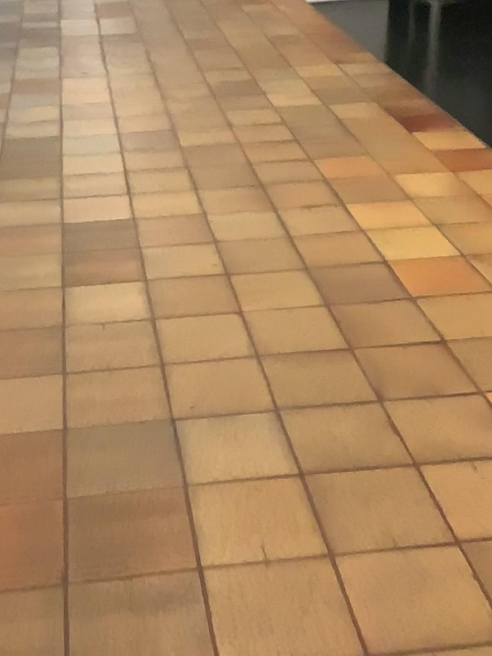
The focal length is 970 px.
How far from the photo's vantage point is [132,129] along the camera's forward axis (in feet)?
13.9

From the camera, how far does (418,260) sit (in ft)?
10.1

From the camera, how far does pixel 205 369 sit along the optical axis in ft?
8.25

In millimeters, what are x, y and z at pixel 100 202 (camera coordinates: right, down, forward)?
(-529, -459, 3496)

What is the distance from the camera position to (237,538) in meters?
1.96

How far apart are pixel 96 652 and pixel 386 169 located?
2.53 meters

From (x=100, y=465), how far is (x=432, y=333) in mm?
1010

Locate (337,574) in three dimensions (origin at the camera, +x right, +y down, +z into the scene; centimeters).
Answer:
(17, 46, 188)

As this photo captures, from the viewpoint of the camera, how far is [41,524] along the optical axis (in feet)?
6.55

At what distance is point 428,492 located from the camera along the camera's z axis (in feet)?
6.86

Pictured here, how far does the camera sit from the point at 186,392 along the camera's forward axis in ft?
7.95

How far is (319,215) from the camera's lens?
11.1 ft

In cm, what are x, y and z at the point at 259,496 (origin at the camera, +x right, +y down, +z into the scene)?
(3, 35, 207)

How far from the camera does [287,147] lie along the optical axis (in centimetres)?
406
